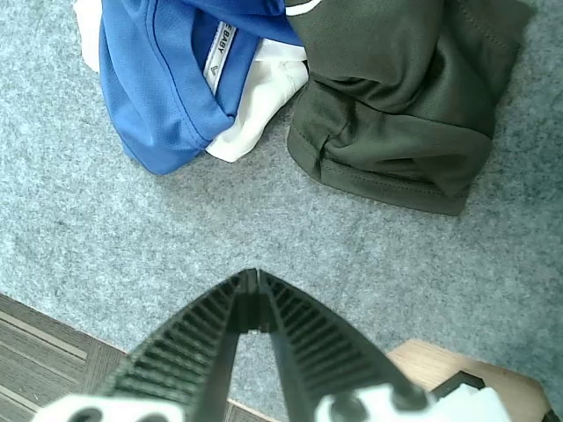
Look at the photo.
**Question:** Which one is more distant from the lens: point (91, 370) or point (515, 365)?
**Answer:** point (91, 370)

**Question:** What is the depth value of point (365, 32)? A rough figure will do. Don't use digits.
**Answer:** eighteen centimetres

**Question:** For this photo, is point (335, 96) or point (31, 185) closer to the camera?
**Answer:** point (335, 96)

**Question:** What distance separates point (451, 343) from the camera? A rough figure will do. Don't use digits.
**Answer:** twenty-four centimetres

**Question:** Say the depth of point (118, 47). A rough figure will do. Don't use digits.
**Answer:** twenty-two centimetres

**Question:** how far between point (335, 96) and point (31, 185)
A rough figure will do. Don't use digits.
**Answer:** twenty-four centimetres

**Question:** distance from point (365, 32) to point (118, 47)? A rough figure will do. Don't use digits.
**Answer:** thirteen centimetres

